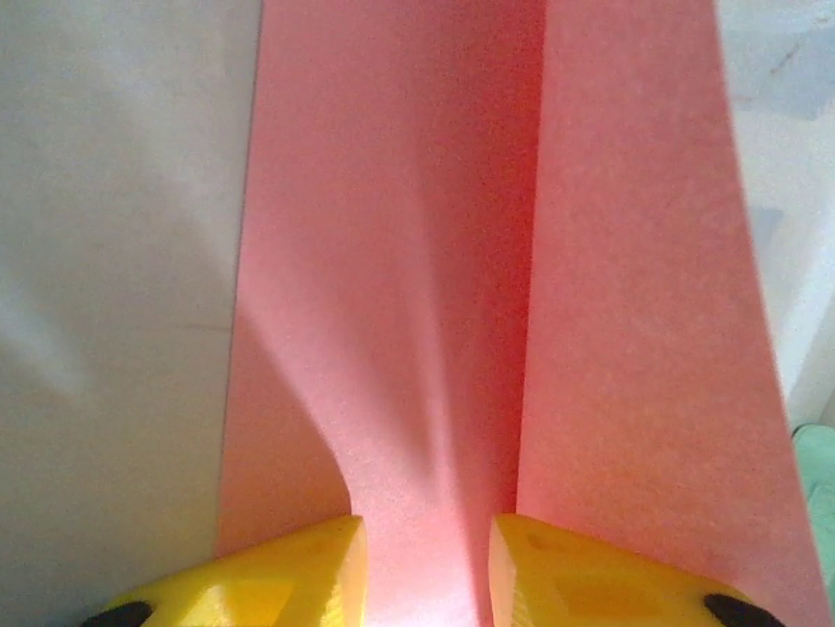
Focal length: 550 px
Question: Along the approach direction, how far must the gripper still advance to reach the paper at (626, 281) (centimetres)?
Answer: About 0.8 cm

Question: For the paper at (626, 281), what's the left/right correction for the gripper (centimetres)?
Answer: Right by 2.9 cm

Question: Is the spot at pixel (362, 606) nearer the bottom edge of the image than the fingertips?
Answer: Yes

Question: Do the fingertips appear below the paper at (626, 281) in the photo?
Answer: Yes

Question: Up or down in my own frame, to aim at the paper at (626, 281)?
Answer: Up

